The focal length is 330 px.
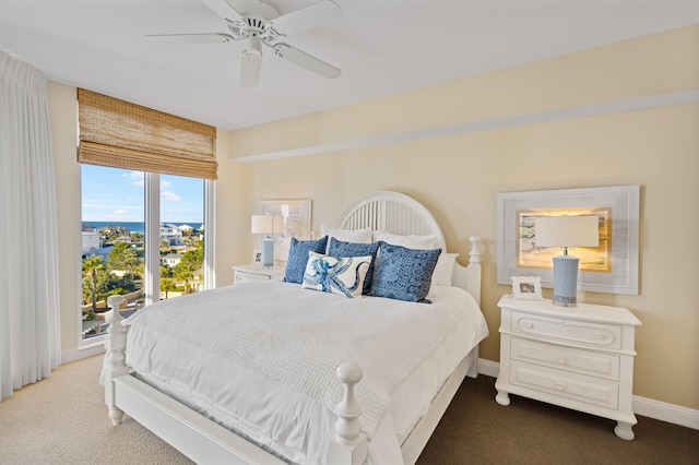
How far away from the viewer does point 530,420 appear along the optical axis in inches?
89.9

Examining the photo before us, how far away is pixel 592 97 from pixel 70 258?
180 inches

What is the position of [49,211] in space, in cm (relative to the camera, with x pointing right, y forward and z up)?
(-259, 289, 18)

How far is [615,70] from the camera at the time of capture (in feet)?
7.44

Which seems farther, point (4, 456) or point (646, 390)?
point (646, 390)

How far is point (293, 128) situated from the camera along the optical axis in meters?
3.91

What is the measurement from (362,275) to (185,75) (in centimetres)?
224

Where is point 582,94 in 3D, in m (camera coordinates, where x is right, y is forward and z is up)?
(1.65, 2.37, 0.98)

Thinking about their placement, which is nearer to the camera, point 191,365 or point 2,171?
point 191,365

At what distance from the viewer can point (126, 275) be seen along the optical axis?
3.68 meters

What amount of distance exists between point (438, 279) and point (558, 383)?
1.10 metres

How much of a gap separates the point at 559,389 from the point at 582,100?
6.61ft

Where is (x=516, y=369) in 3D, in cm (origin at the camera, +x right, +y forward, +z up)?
(121, 243, -100)

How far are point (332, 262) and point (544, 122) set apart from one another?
206 centimetres

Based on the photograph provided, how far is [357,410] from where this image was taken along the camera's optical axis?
3.73 ft

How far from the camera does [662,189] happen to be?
7.58 ft

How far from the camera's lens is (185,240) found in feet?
13.9

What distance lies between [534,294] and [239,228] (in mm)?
3825

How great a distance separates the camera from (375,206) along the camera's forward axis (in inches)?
138

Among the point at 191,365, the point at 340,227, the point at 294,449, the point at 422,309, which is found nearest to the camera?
the point at 294,449

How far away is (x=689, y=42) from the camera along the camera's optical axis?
6.80 feet

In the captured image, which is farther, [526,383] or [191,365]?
[526,383]

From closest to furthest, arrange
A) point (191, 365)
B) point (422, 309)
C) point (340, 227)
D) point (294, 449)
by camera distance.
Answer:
point (294, 449) < point (191, 365) < point (422, 309) < point (340, 227)
